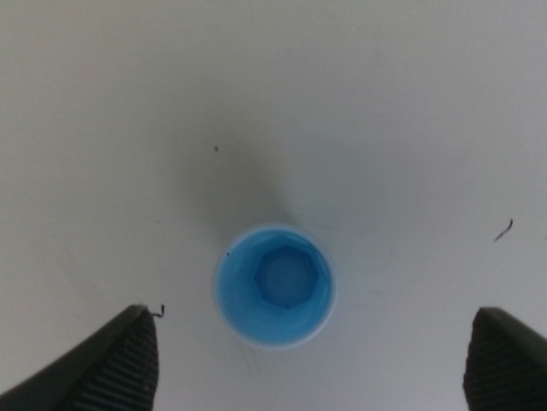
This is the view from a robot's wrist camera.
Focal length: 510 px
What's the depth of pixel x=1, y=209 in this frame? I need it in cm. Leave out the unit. 38.7
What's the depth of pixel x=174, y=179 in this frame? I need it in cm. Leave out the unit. 37.4
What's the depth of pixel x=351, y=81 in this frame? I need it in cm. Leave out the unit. 36.8
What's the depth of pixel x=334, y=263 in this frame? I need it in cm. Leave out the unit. 35.6
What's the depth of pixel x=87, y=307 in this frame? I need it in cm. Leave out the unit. 37.3
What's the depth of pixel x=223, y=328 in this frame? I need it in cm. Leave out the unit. 36.0
